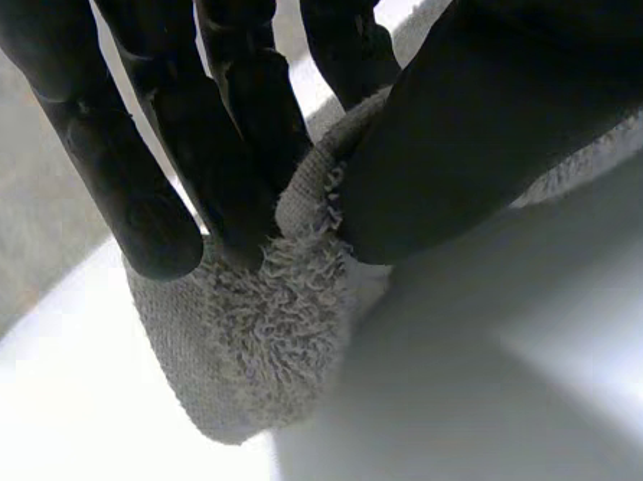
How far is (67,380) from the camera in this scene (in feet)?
1.422

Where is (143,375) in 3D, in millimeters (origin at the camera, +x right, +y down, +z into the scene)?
(-115, 88, 361)

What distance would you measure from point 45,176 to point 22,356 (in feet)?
0.657

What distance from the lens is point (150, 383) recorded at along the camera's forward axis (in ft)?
1.142

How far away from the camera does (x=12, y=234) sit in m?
0.627

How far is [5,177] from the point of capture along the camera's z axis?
0.610m

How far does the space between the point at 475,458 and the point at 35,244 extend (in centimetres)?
59.4

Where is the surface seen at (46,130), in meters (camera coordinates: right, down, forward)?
(-0.296, -0.119, 0.612)

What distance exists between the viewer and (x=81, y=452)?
34.1cm

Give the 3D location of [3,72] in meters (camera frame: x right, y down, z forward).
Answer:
(-0.326, -0.172, 0.584)

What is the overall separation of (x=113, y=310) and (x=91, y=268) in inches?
6.14

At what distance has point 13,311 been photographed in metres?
0.648

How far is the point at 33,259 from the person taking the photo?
0.643 metres

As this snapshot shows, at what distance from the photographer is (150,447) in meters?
0.299

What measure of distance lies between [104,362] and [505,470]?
12.62 inches

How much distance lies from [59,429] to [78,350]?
0.301 feet

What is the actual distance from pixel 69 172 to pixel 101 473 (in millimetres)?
413

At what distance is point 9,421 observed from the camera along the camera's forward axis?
0.453m
